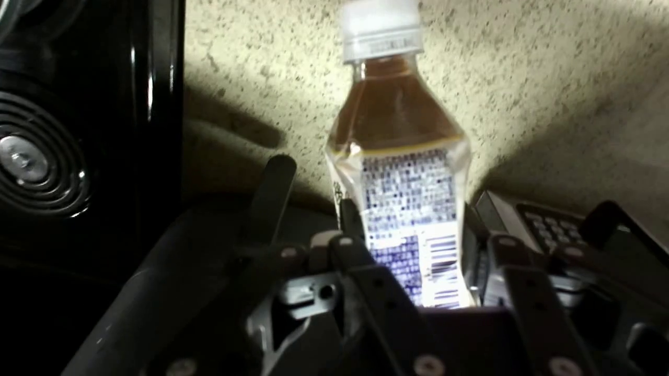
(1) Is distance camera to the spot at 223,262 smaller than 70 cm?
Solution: yes
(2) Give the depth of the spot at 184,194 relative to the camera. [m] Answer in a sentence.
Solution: In this image, the depth of the spot at 184,194 is roughly 0.489 m.
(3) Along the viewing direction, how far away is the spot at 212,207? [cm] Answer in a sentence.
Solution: The z-distance from the camera to the spot at 212,207 is 45.0 cm.
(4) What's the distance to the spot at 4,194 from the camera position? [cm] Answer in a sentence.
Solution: The z-distance from the camera to the spot at 4,194 is 43.0 cm.
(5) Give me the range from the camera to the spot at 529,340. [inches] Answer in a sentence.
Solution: The distance between the lens and the spot at 529,340 is 3.0 in.
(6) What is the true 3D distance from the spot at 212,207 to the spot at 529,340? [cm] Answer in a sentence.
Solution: The segment joining the spot at 212,207 and the spot at 529,340 has a length of 41.6 cm.
